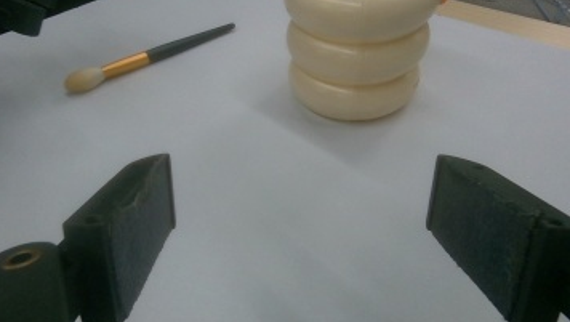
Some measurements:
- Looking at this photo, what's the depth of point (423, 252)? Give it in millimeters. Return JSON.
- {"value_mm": 196}
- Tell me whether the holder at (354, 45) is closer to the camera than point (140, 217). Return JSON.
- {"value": false}
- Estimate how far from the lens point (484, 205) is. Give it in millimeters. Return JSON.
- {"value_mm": 80}
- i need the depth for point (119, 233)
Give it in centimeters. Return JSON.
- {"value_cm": 6.7}
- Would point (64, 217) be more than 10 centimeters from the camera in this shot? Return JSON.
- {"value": true}
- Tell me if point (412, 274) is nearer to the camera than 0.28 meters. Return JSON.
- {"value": true}
